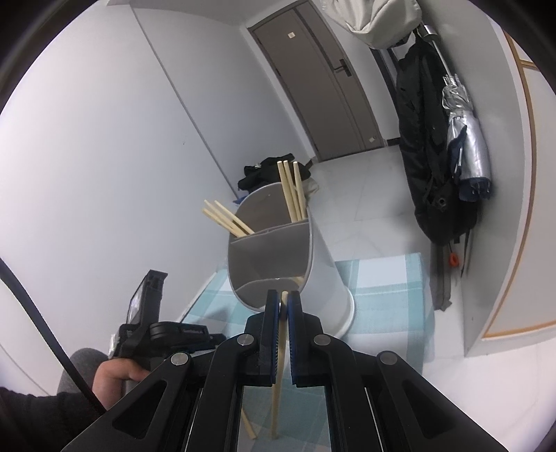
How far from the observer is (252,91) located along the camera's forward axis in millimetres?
1431

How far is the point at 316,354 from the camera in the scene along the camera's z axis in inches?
2.81

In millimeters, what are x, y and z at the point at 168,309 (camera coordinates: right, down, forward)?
(-519, 321, 813)

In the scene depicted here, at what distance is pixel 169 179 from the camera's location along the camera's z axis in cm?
89.3

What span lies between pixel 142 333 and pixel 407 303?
279 millimetres

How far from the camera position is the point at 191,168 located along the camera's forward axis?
989 mm

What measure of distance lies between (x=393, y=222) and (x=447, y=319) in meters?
0.49

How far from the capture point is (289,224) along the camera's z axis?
19.0cm

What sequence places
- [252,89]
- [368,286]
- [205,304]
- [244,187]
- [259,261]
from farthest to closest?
[252,89] → [244,187] → [205,304] → [368,286] → [259,261]

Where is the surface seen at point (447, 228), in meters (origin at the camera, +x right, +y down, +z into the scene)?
(0.335, -0.020, 0.338)

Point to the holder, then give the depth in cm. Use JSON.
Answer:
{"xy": [271, 250], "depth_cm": 20.7}

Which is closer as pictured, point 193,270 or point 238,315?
point 238,315

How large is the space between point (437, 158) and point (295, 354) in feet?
1.30

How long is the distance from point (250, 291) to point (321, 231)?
2.827ft

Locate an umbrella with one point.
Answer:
[466, 138]

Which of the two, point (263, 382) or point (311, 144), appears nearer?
point (263, 382)

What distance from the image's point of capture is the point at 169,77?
855 millimetres

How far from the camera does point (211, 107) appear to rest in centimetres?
111.2

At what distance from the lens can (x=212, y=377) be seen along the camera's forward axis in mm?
55

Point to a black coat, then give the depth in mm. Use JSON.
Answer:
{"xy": [423, 156], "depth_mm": 307}
